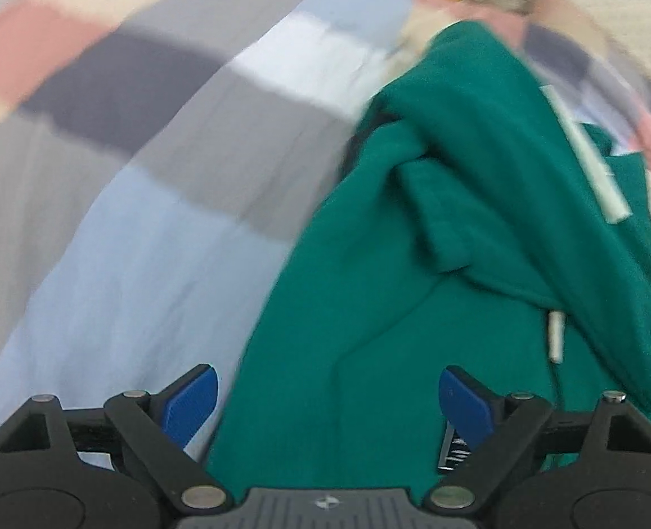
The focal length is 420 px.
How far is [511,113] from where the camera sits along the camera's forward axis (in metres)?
0.404

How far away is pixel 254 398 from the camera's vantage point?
23.4 cm

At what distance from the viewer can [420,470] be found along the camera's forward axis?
24.7cm

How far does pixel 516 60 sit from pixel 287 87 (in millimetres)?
286

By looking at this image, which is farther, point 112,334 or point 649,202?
point 649,202

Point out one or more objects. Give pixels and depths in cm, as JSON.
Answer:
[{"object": "quilt", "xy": [105, 235], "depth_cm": 27.9}, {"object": "hoodie", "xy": [442, 279], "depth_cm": 34.6}, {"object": "white drawstring", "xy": [555, 336], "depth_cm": 35.9}]

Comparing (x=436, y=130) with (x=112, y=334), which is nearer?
(x=112, y=334)

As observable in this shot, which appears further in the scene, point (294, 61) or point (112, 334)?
point (294, 61)

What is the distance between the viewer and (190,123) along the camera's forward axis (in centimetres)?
36.4

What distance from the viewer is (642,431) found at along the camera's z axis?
0.068 meters

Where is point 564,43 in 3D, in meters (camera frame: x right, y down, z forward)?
(0.528, -0.497, 0.736)

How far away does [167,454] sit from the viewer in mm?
72

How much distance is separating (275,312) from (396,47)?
0.502 meters

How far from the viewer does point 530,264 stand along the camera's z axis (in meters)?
0.378

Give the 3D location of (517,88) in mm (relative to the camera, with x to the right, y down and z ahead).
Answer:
(226, -209, 432)

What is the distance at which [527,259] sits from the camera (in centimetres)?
37.8

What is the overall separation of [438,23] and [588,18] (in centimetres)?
59.6

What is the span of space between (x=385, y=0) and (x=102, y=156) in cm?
59.9
